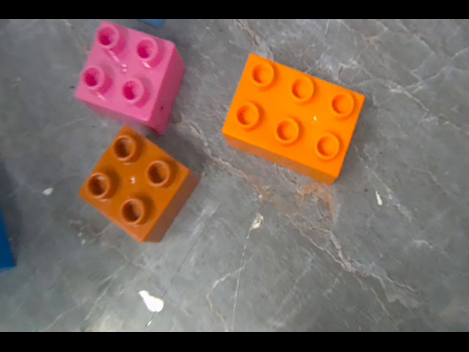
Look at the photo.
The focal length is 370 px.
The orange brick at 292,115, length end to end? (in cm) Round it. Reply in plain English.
It's 5 cm long.

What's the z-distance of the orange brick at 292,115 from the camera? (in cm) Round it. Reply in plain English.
Estimated at 14 cm.

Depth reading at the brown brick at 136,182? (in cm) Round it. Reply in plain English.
It's roughly 14 cm from the lens.

